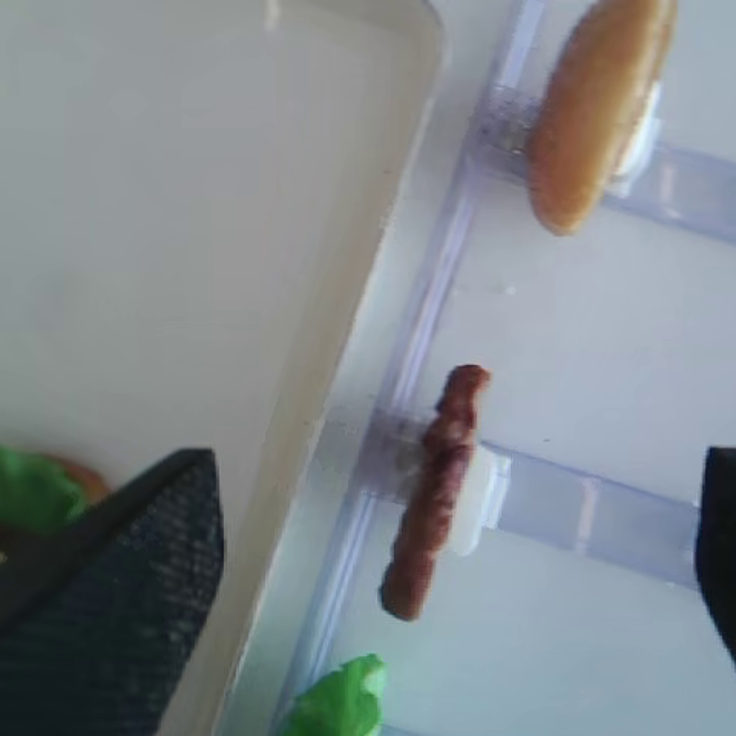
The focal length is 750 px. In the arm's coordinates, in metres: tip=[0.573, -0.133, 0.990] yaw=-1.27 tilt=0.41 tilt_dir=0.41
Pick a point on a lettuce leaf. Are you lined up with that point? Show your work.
Lettuce leaf: pixel (339, 706)
Where the gripper would land: (473, 433)
Error right in the image ≈ -0.050 m
Error up in the image ≈ -0.106 m
Image right, in the arm's axes = (cos(yaw), sin(yaw)) = (cos(-1.27), sin(-1.27)) = (0.296, -0.955)
Image up, in the arm's axes = (-sin(yaw), cos(yaw)) = (0.955, 0.296)
Move = error right × image right + error up × image up = -0.050 × (0.296, -0.955) + (-0.106) × (0.955, 0.296) = (-0.116, 0.016) m
New position = tip + move = (0.573, -0.133) + (-0.116, 0.016) = (0.457, -0.117) m
Length of the move = √((-0.116)² + 0.016²) = 0.117 m
Lined up (within 0.02 m)? 0.117 ≥ 0.02, so no
